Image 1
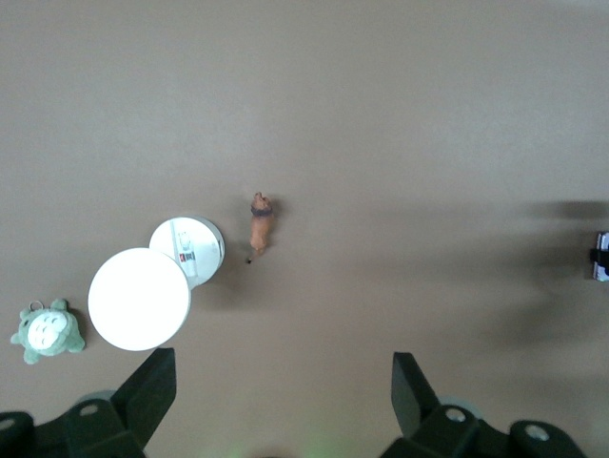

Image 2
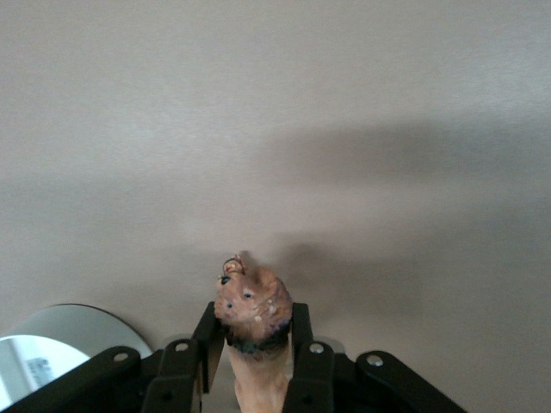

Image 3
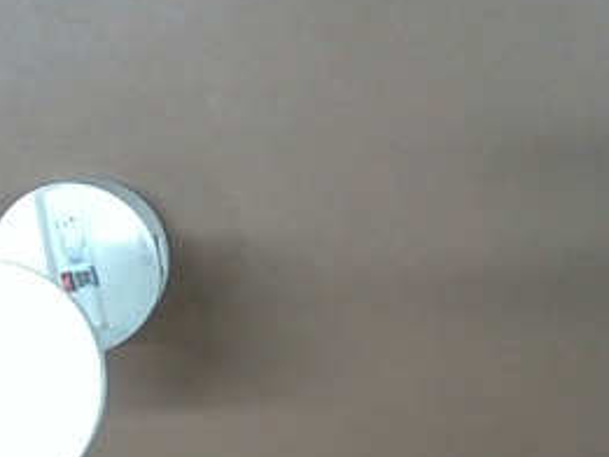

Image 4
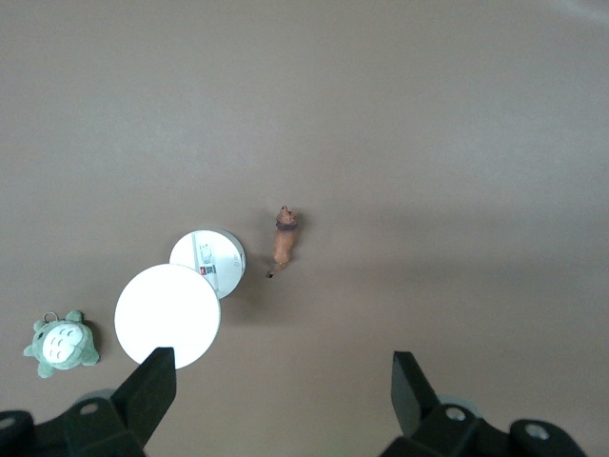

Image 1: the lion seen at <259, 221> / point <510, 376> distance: 55.4 cm
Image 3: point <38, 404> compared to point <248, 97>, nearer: Point <38, 404>
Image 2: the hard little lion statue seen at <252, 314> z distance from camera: 13.4 cm
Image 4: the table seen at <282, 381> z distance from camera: 66.5 cm
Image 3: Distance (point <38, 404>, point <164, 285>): 21.1 cm
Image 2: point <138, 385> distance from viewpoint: 10.6 cm
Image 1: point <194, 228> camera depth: 60.7 cm
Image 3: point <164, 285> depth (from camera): 62.1 cm
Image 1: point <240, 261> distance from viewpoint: 64.8 cm
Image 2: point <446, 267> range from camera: 19.3 cm
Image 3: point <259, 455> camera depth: 65.6 cm
